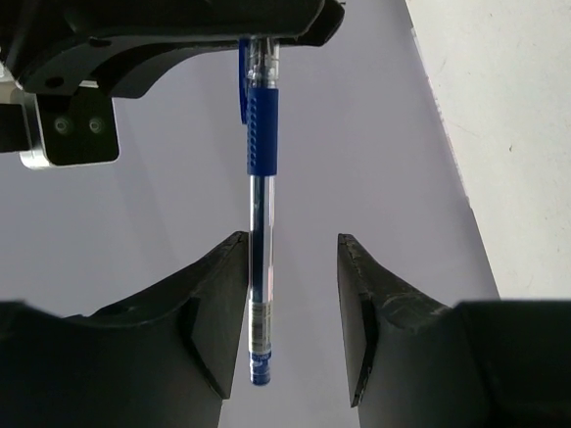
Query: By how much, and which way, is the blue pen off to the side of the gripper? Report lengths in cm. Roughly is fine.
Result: left by 1 cm
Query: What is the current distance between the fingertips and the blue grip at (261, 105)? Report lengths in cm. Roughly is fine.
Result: approximately 5 cm
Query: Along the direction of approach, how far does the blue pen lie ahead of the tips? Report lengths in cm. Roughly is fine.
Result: approximately 3 cm
